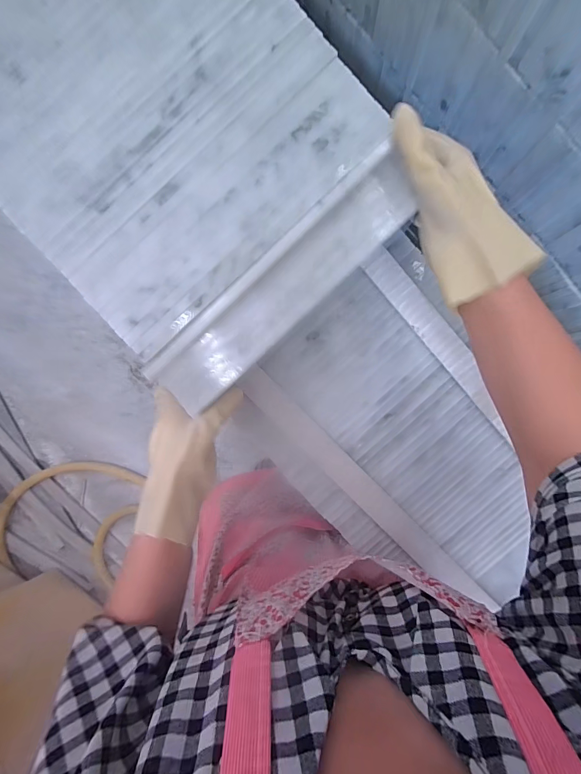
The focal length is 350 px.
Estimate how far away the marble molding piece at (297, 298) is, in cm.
30.1
